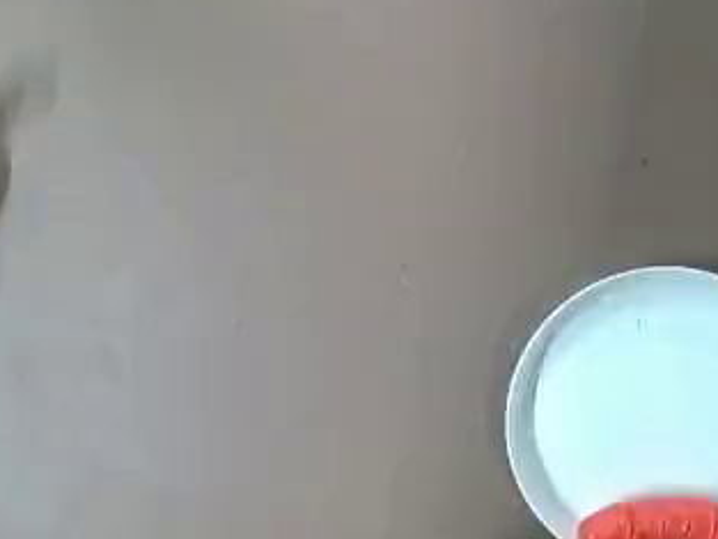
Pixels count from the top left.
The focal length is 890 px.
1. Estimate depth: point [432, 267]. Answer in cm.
53.8 centimetres
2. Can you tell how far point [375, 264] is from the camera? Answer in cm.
54.6 centimetres
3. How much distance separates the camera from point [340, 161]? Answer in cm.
55.0 centimetres
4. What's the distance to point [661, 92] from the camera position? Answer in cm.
50.7 centimetres
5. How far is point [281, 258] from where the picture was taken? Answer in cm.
55.9 centimetres
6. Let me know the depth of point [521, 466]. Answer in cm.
51.2 centimetres
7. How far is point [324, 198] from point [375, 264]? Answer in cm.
5.0 centimetres
